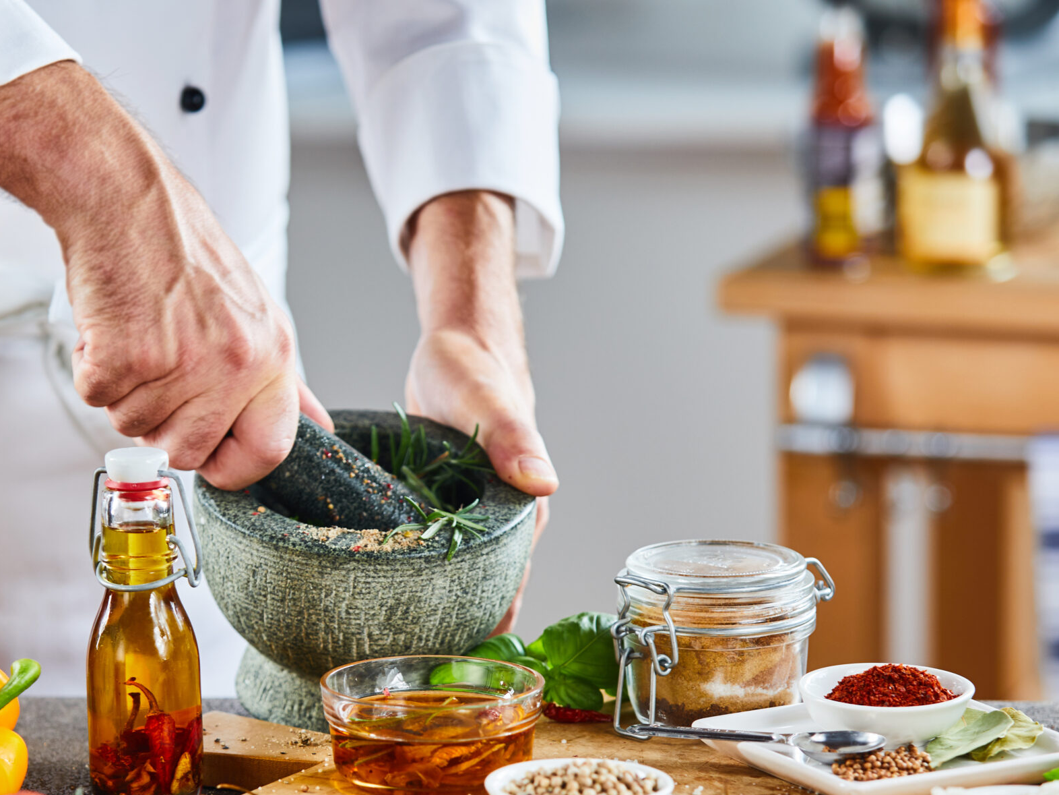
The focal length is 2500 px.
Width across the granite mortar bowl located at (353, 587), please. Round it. Somewhere near 0.15 m.
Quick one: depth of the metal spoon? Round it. Estimated at 1.11 m.
